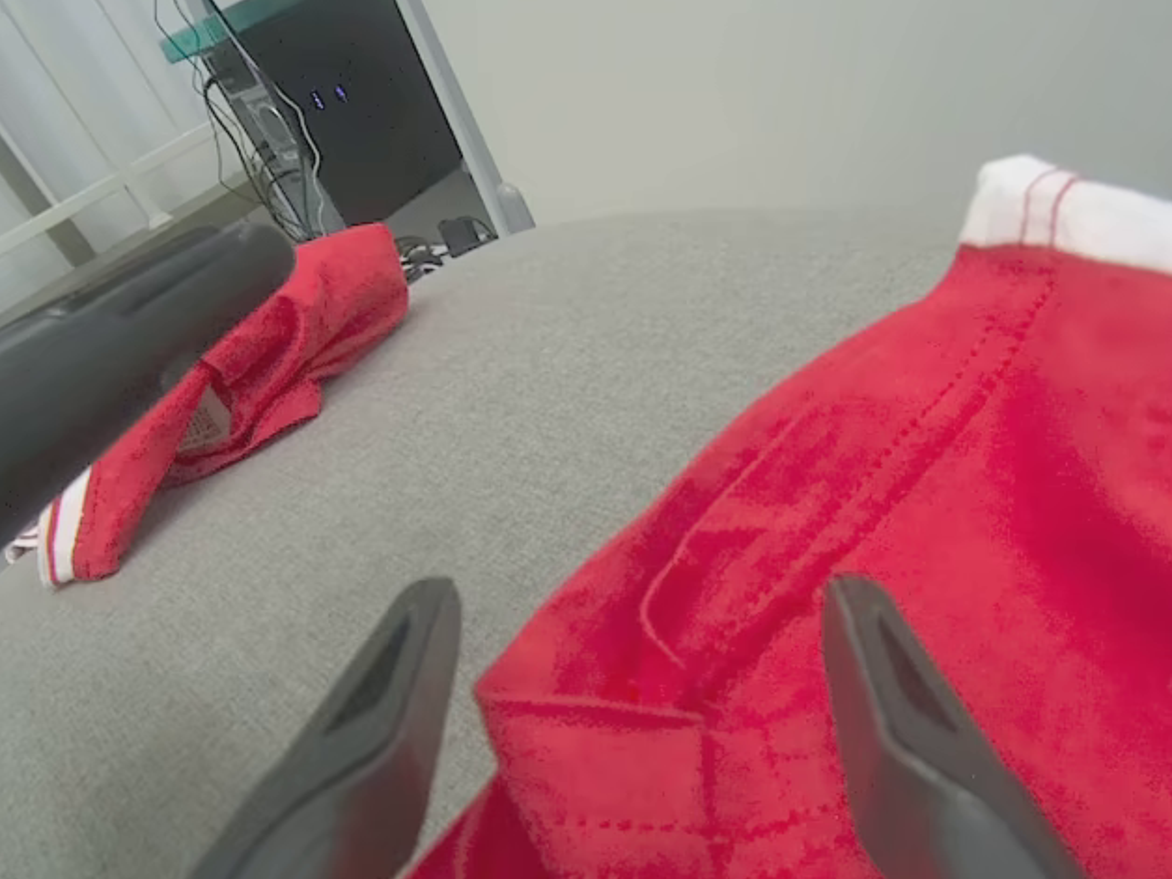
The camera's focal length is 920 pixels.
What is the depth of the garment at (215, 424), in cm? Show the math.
Real size ~ 21.3 cm
Edge pixels: (60, 584), (393, 242)
Size in the image = sqrt((393 - 60)**2 + (584 - 242)**2) = 477 px
Distance from the camera = focal length * real size / size in the image = 920 * 21.3 / 477 = 41.1 cm
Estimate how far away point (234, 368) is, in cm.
37.6
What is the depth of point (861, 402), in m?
0.138
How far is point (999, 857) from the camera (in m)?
0.070
